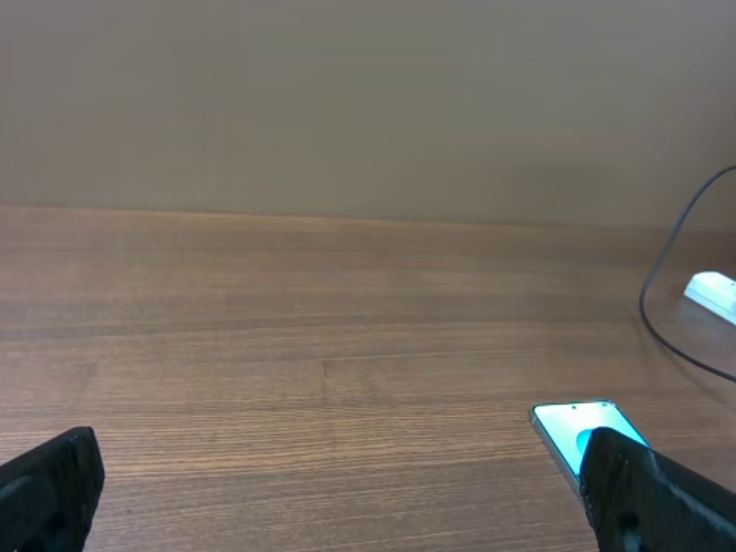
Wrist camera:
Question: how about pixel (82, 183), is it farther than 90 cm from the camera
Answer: no

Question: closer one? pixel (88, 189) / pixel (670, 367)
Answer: pixel (670, 367)

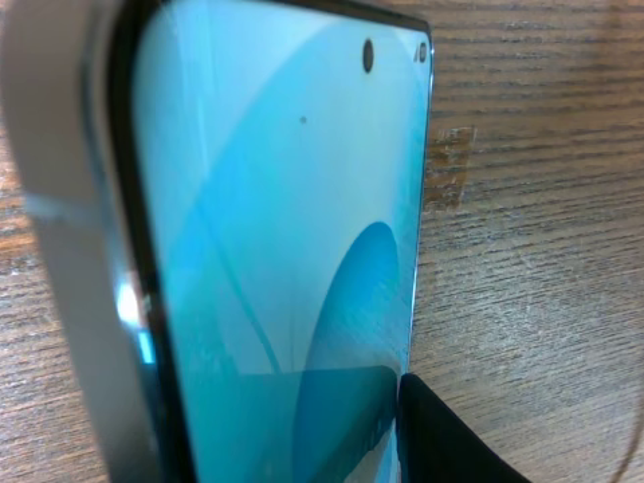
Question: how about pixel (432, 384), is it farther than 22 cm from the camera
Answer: no

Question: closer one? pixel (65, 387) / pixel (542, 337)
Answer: pixel (65, 387)

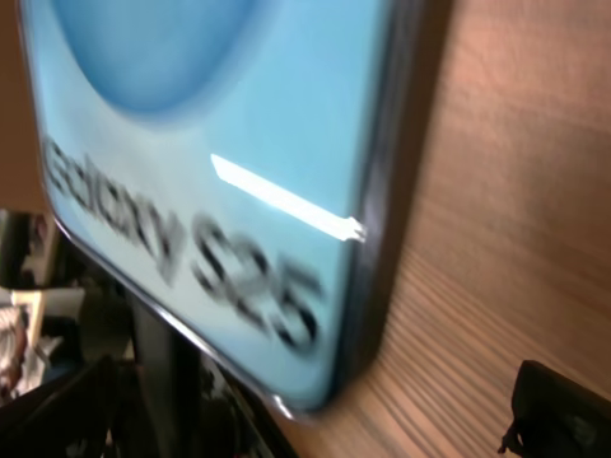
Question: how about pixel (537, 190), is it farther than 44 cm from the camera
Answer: no

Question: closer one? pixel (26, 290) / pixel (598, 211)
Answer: pixel (598, 211)

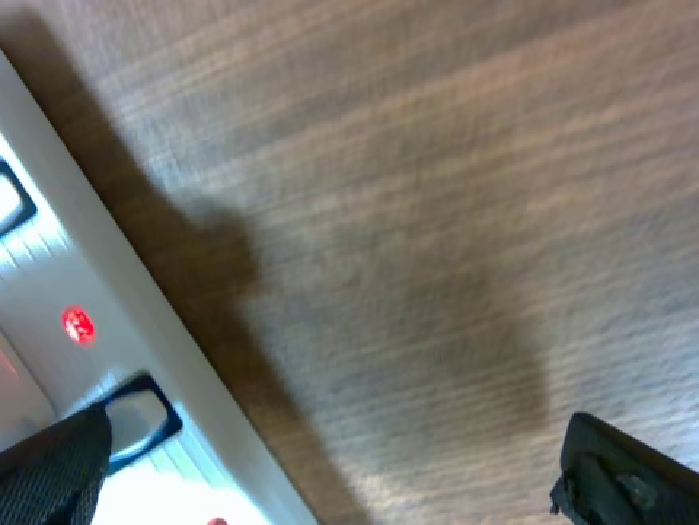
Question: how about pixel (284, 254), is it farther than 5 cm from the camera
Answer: yes

